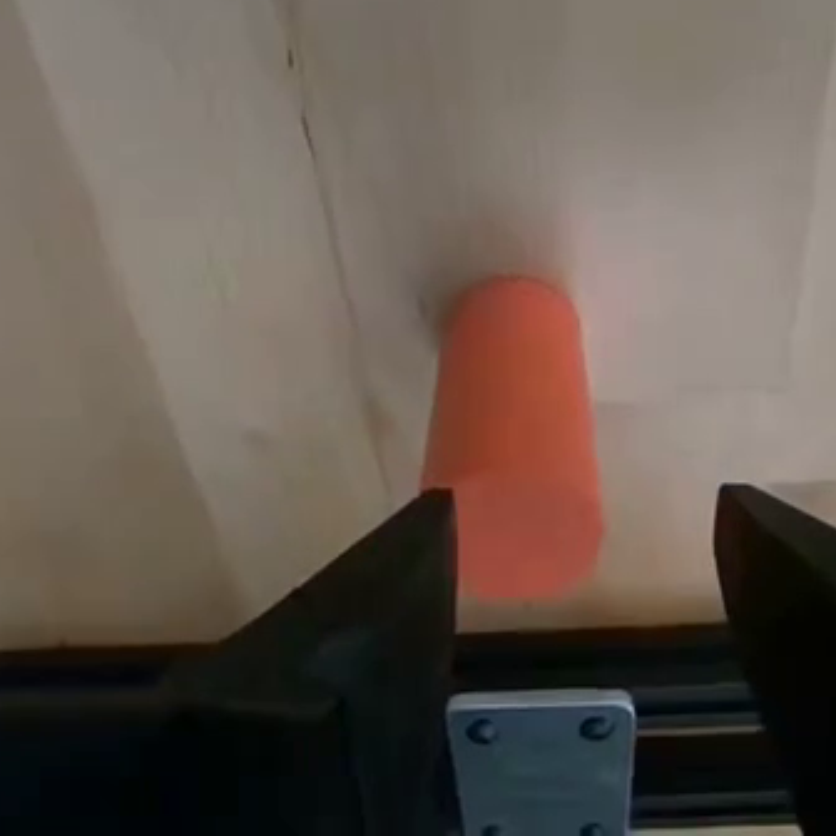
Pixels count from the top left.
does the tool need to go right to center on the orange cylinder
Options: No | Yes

No

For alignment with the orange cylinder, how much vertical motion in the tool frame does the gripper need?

up by 0.5 centimeters

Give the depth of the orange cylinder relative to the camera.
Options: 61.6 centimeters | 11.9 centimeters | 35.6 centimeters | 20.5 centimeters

11.9 centimeters

